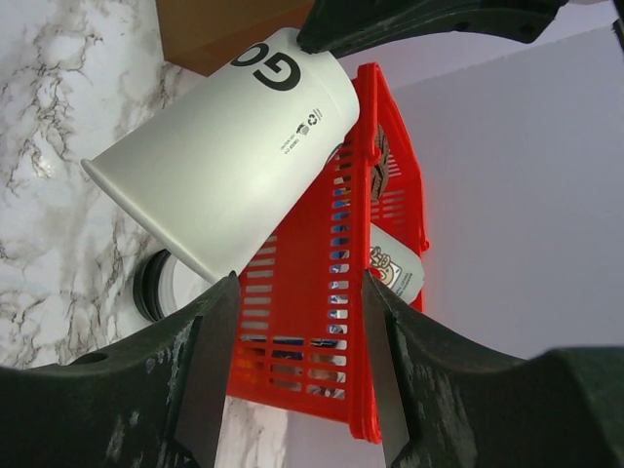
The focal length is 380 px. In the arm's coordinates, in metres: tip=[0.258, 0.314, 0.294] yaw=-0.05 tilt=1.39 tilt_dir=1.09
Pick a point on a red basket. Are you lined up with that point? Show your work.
Red basket: pixel (299, 360)
Spot straight below the gripper: left of the picture
Offset right in the picture ~ 0.247 m
Offset up in the picture ~ -0.048 m
Picture right, in the arm's axes = (cos(yaw), sin(yaw)) = (cos(-0.05), sin(-0.05)) = (0.999, -0.050)
Picture up, in the arm's axes = (-sin(yaw), cos(yaw)) = (0.050, 0.999)
Move = offset right * picture right + offset up * picture up = 0.247 * (0.999, -0.050) + (-0.048) * (0.050, 0.999) = (0.244, -0.060) m
Goal = tip + move = (0.258, 0.314) + (0.244, -0.060) = (0.502, 0.254) m
Distance to move = sqrt(0.244**2 + (-0.060)**2) = 0.251 m
Lined up (within 0.02 m)? 0.251 >= 0.02, so no
